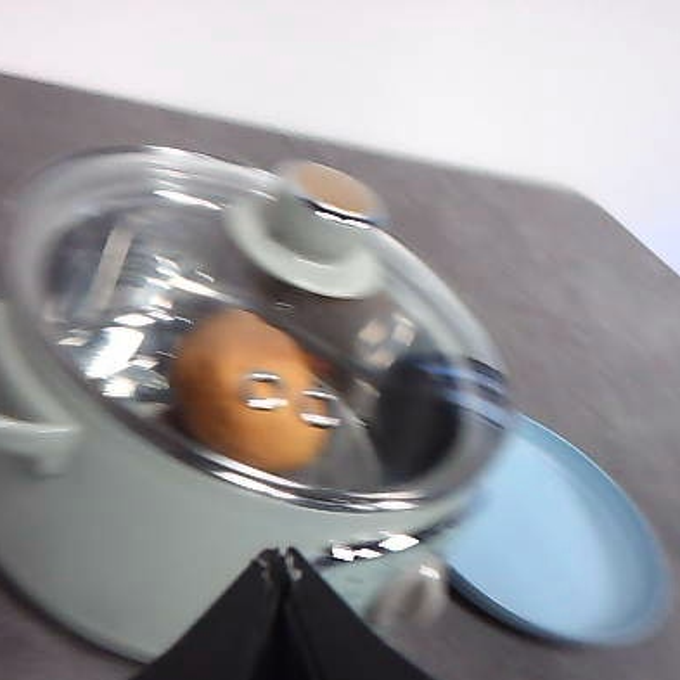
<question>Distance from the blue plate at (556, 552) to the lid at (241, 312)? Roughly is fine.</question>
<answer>11 in.</answer>
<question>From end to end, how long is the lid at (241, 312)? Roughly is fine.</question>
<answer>9 in.</answer>
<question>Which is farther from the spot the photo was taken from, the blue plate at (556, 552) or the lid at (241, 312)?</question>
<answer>The blue plate.</answer>
